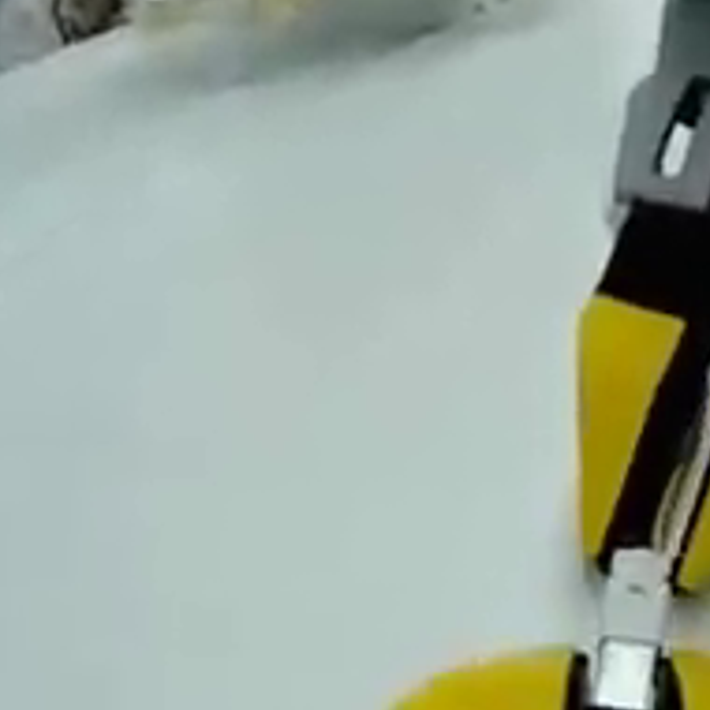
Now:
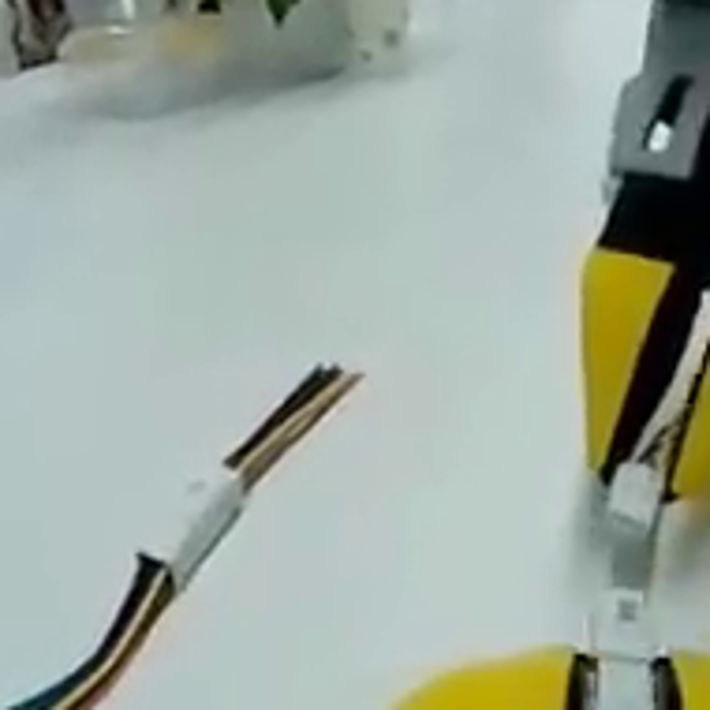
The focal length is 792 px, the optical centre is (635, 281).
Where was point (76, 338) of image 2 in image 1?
[274, 368]
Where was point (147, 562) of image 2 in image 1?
hidden
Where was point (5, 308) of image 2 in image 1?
[151, 330]
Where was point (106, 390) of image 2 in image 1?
[353, 442]
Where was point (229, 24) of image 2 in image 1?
out of view
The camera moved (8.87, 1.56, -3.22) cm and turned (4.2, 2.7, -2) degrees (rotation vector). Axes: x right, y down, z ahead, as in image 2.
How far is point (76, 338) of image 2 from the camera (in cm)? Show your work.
Same point in image 1: (274, 368)
Lens distortion: too large to triangulate
Estimated depth ≈ 23.5 cm
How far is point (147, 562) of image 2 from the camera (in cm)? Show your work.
Same point in image 1: hidden, so can't triangulate
Estimated depth ≈ 14.6 cm
